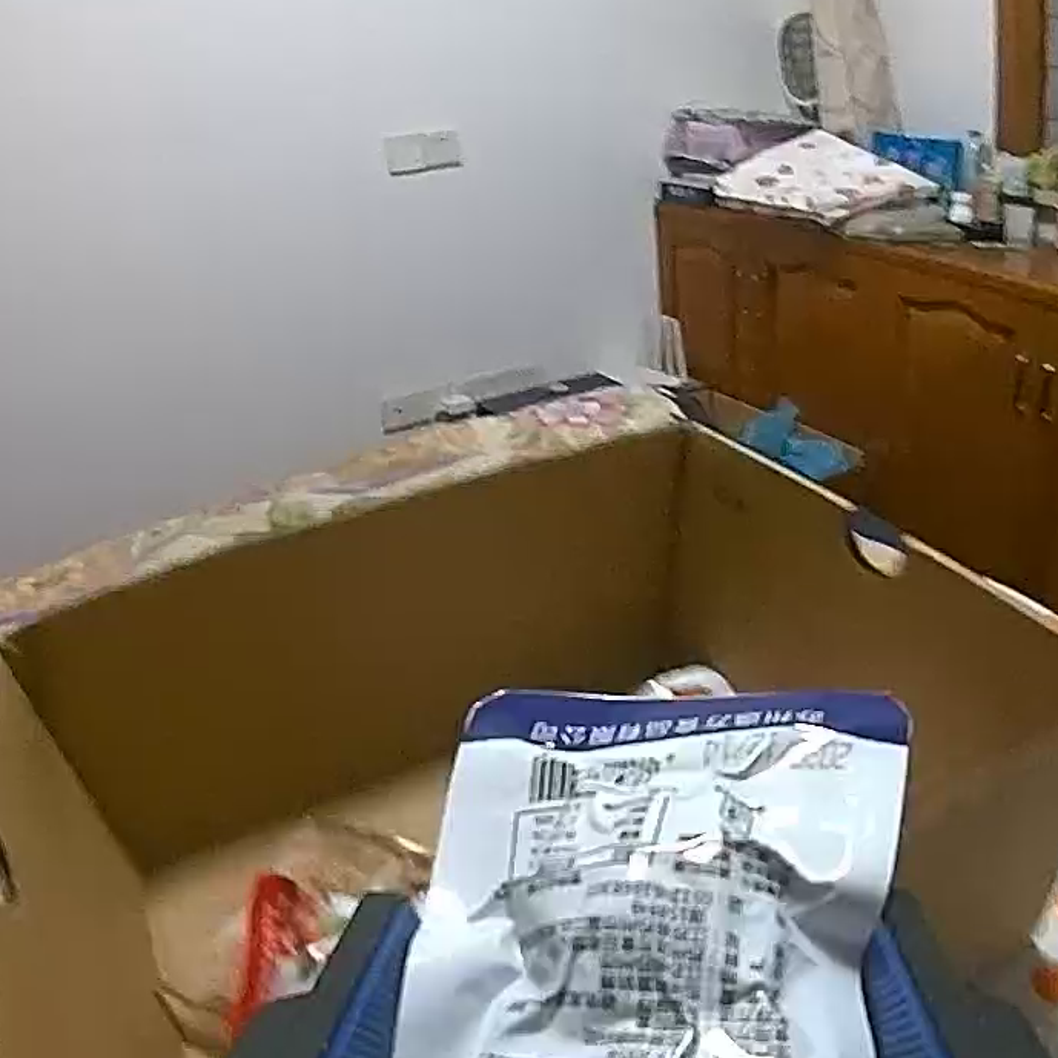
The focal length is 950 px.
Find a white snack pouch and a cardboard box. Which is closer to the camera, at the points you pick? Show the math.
White snack pouch: pixel (630, 1020), depth ≈ 10.3 cm
Cardboard box: pixel (169, 722), depth ≈ 33.9 cm
Comparison: 10.3 < 33.9
Closer to the camera: white snack pouch
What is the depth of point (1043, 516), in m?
1.557
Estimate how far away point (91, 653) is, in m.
0.310
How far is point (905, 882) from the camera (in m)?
0.217
